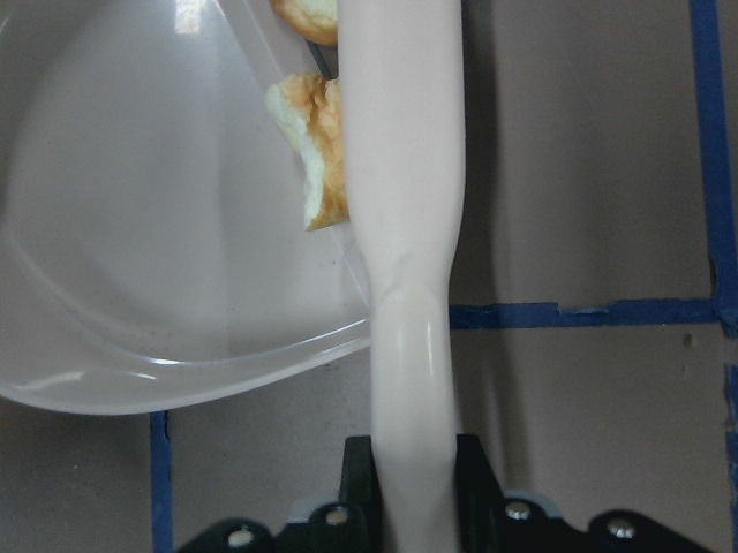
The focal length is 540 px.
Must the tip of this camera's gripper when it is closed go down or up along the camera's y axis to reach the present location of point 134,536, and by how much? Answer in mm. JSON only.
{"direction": "down", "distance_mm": 63}

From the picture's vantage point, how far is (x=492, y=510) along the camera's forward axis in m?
0.116

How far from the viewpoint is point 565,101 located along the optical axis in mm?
220

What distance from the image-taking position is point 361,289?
225 mm

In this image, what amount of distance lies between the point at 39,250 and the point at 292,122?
0.133 m

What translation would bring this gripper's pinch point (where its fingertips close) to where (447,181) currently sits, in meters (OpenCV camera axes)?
(0.011, -0.086, 0.002)

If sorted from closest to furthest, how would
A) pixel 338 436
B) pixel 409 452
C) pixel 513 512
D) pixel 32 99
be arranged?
pixel 513 512
pixel 409 452
pixel 338 436
pixel 32 99

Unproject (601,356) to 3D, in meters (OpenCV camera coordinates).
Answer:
(0.092, 0.032, 0.214)

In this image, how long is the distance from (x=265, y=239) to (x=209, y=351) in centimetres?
5.4

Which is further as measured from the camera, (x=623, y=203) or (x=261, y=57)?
(x=261, y=57)

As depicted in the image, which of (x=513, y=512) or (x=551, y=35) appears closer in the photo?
(x=513, y=512)

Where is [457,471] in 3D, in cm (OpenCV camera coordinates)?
(2.3, 5.2, 14.3)

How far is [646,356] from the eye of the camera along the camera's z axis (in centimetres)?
21.1

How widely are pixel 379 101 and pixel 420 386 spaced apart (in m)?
0.086

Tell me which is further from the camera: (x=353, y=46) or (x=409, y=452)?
(x=353, y=46)

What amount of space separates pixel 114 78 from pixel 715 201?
0.266 meters

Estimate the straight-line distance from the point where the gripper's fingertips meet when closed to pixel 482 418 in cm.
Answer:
7.0

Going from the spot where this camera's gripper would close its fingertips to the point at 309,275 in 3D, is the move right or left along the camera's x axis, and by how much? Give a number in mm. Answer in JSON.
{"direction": "left", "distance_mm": 38}

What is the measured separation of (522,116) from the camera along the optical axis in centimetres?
22.3

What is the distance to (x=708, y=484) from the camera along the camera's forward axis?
0.205 meters

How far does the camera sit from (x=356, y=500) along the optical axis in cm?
12.2

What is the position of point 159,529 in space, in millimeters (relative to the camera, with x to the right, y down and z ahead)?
(-97, 116, 245)

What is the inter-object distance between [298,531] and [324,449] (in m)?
0.125

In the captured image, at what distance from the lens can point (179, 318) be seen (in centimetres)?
23.2

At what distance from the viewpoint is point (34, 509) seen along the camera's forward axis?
0.845 feet

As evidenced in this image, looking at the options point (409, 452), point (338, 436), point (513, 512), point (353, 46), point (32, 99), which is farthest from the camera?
point (32, 99)

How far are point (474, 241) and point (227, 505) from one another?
16.0 centimetres
